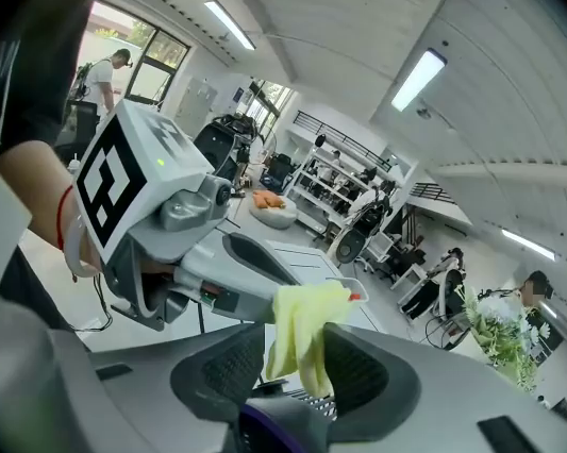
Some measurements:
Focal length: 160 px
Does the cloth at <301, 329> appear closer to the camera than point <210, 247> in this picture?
Yes

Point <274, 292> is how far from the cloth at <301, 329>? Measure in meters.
Roughly 0.03 meters.

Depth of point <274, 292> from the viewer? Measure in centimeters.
The depth is 11 centimeters.

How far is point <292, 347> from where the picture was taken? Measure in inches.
Depth: 3 inches.

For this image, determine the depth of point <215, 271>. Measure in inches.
4 inches.

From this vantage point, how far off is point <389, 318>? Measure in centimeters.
About 205 centimeters from the camera.

